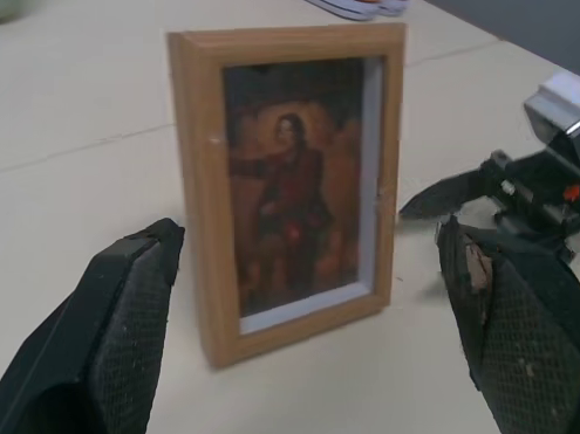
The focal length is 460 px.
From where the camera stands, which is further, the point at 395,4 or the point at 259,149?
the point at 395,4

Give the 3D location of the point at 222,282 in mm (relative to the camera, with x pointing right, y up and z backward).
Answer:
(-30, -29, -205)

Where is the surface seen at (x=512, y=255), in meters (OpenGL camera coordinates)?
(0.037, -0.006, -0.078)

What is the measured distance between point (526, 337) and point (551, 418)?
0.037ft

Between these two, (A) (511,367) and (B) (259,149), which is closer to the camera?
(A) (511,367)

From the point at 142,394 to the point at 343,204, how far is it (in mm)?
169

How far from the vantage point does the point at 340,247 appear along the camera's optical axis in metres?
0.244

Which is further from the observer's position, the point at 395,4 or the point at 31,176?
the point at 395,4

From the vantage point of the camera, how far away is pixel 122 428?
67mm

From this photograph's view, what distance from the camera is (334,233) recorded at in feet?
0.778

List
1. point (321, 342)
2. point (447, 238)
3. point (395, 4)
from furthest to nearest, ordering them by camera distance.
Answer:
point (395, 4)
point (321, 342)
point (447, 238)

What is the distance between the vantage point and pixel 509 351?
7.6 cm

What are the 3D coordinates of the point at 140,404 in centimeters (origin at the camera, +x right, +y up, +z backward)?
(-2.4, -3.0, -7.5)

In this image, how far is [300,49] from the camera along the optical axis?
0.187 m

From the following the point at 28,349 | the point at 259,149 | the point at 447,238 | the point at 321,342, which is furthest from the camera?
the point at 321,342

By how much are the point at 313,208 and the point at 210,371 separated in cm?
9.4

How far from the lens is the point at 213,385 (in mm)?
222

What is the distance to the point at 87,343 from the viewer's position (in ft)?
0.199

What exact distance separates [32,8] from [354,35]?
0.439 metres

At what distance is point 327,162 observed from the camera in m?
0.219

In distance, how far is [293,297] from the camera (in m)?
0.241

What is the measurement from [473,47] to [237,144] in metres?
0.582
